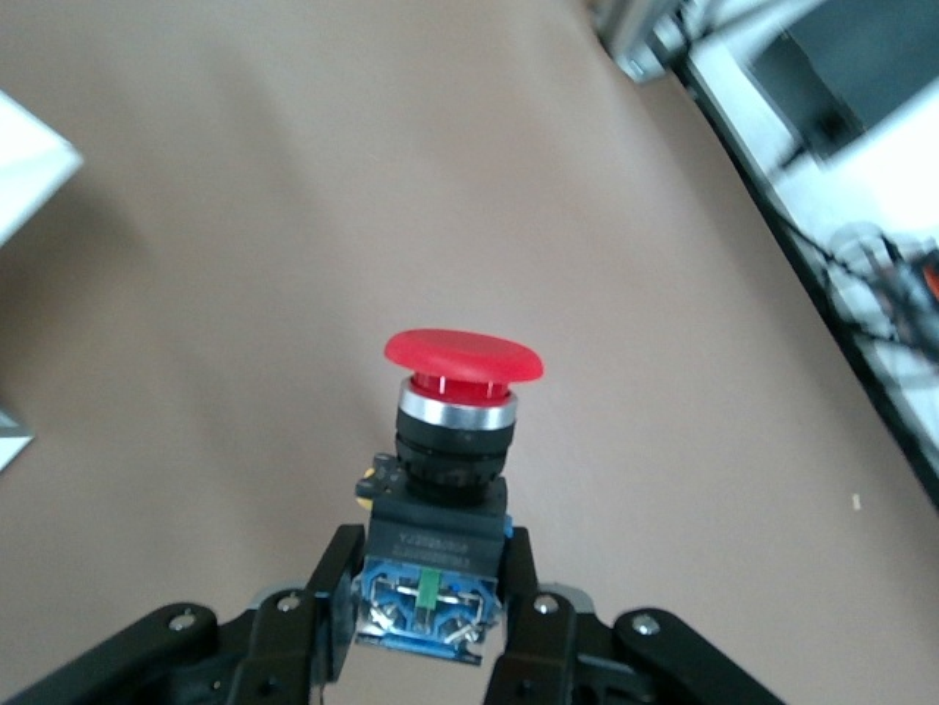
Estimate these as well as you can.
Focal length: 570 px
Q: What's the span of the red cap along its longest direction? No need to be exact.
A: 4 cm
